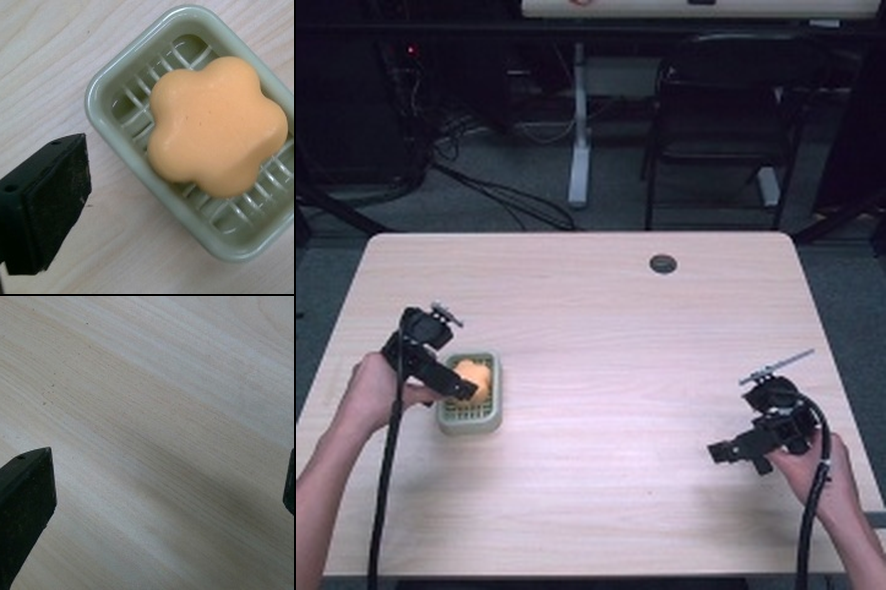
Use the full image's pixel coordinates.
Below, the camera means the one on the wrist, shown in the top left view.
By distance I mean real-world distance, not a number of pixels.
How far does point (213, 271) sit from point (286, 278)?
0.147ft

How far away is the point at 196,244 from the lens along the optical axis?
0.524 feet

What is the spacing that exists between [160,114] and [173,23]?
0.168 ft

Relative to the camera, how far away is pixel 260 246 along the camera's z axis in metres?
0.125

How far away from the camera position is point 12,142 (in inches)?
6.99

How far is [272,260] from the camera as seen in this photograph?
6.02 inches

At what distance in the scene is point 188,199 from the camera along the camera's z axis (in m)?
0.135

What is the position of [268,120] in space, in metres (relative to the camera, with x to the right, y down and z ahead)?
(0.054, -0.012, 0.112)

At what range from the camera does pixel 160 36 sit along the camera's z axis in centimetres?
13.8

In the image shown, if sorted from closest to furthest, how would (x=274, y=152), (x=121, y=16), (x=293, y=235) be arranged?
(x=274, y=152) < (x=293, y=235) < (x=121, y=16)

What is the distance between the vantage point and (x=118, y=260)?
16.6 centimetres

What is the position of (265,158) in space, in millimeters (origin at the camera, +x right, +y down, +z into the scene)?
(54, 5, 115)

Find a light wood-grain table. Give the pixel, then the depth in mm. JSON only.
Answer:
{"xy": [0, 55], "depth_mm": 181}

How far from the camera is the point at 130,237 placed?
0.544 feet

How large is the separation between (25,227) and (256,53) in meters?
0.155

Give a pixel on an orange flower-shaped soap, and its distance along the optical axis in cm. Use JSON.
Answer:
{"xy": [216, 125], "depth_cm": 11.7}

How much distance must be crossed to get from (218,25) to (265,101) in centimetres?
5.0

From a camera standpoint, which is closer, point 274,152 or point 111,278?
point 274,152

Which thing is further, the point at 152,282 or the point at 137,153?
the point at 152,282

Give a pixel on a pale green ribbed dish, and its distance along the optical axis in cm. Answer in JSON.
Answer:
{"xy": [110, 78], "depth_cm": 13.7}
